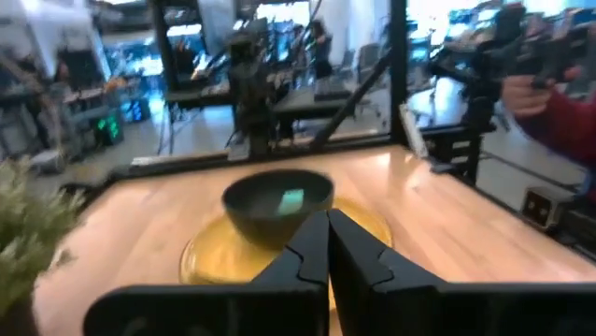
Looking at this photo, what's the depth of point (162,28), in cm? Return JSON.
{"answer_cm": 108.0}
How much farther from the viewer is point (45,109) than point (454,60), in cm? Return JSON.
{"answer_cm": 287.1}
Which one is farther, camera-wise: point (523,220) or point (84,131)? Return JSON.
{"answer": "point (84,131)"}
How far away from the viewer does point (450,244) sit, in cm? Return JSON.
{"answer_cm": 37.5}
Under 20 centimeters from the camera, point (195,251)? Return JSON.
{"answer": false}
